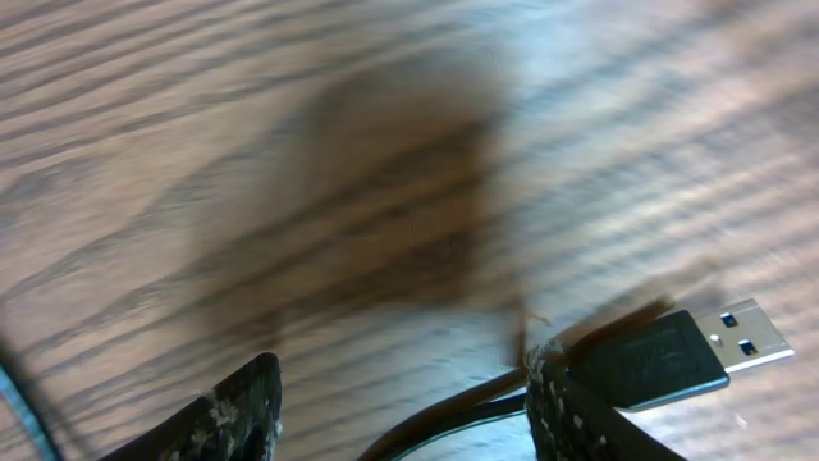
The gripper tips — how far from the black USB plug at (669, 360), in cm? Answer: 6.1 cm
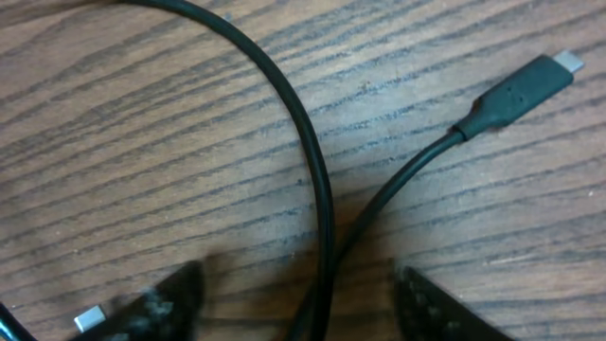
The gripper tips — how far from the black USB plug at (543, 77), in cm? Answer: 9.7 cm
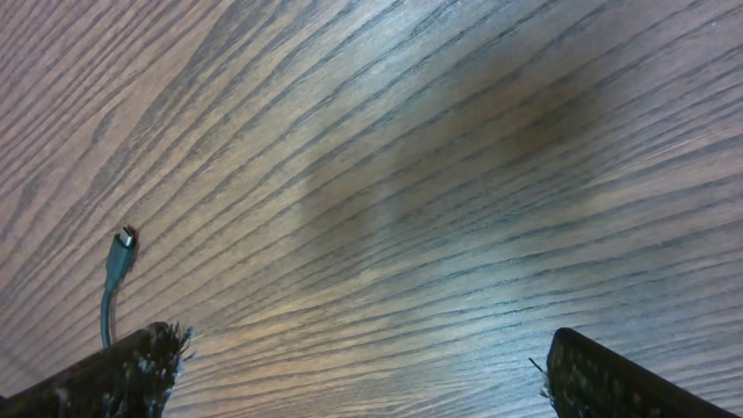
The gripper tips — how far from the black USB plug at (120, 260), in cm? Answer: 17.2 cm
